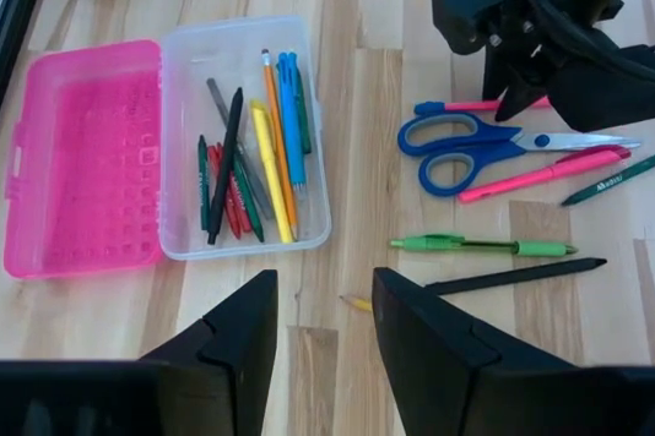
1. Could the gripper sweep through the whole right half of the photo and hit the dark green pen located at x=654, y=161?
Yes
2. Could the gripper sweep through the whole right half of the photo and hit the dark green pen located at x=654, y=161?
Yes
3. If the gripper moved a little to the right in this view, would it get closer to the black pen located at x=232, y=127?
No
